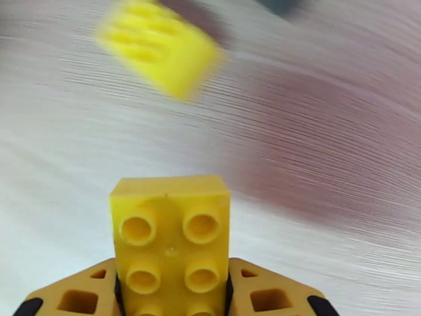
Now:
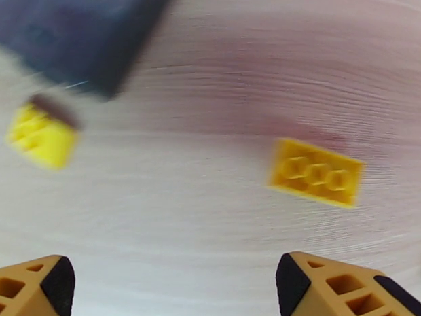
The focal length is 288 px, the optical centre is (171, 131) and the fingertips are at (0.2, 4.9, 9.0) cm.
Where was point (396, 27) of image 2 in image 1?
out of view
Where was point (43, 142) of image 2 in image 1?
[165, 56]
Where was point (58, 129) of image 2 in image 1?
[198, 41]
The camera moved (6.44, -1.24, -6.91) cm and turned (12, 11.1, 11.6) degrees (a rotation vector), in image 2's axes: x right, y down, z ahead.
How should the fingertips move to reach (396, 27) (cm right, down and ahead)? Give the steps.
Match in image 1: out of view, so can't triangulate
Depth by eye ~ 18.0 cm
Right of the camera ~ 20.5 cm
Down from the camera ~ -9.4 cm
From the fingertips = (right, down, depth) - fingertips = (20.5, -9.4, 18.0) - (0.2, 4.9, 9.0) = (20.3, -14.3, 9.0) cm
If I closed now, would that point be between the fingertips? no
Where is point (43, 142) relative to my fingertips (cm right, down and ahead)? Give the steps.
Match in image 1: (165, 56)
Lens distortion: too large to triangulate
Depth by eye ~ 20.0 cm
Right of the camera ~ -9.6 cm
Down from the camera ~ 0.8 cm
From the fingertips = (right, down, depth) - fingertips = (-9.6, 0.8, 20.0) - (0.2, 4.9, 9.0) = (-9.8, -4.1, 11.0) cm
If I closed now, would that point be between the fingertips? no
